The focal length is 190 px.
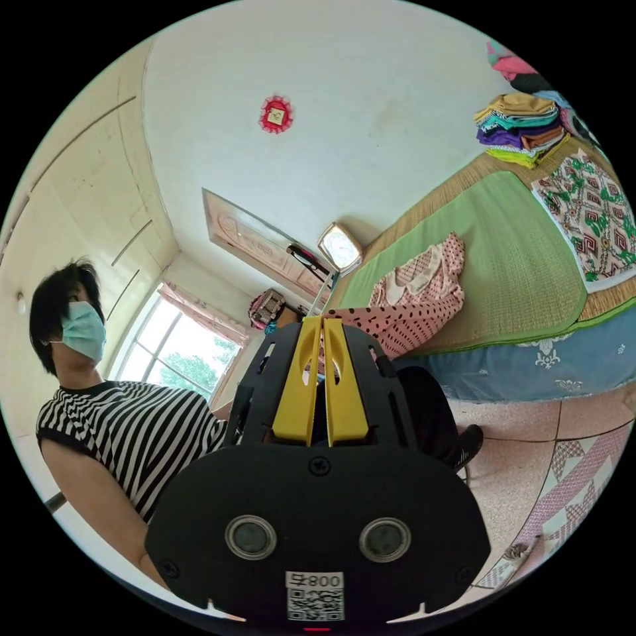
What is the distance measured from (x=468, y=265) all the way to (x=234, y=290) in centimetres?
432.5

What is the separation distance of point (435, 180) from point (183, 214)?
3.52m

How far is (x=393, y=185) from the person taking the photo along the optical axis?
107.7 cm

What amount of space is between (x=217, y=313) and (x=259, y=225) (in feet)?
8.04

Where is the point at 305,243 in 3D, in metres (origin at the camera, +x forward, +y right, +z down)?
(2.028, -0.177, -0.911)

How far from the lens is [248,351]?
12.704ft

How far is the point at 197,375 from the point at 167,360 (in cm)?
83.3

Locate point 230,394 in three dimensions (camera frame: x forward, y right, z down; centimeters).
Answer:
(358.1, -195.8, 156.0)

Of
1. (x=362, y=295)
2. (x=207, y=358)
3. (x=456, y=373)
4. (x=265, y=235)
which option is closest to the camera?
(x=456, y=373)

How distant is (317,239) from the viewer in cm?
189.3

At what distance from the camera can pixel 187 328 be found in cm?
363.8

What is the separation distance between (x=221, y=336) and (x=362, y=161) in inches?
152.38

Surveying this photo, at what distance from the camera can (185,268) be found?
356.6 cm

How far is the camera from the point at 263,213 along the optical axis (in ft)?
6.04

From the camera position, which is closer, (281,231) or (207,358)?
(281,231)

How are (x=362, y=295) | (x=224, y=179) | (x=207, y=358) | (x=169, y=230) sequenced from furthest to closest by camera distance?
(x=207, y=358) > (x=169, y=230) > (x=224, y=179) > (x=362, y=295)

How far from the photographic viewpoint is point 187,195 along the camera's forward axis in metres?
1.84

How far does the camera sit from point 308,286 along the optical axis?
3.00 metres

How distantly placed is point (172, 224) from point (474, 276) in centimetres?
444.6

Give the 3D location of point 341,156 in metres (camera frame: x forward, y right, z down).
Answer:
(1.016, 0.148, -1.200)

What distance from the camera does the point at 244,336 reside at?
3.83 m

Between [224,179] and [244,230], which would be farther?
[244,230]

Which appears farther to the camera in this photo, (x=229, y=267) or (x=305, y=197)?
(x=229, y=267)
